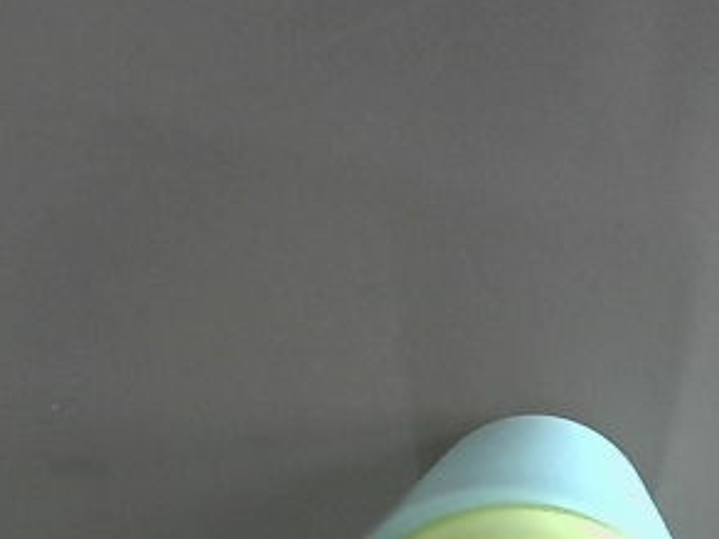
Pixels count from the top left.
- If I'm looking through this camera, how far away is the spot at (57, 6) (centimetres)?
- 29.0 centimetres
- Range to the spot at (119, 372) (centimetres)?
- 30.3 centimetres
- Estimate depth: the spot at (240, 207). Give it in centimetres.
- 29.0 centimetres
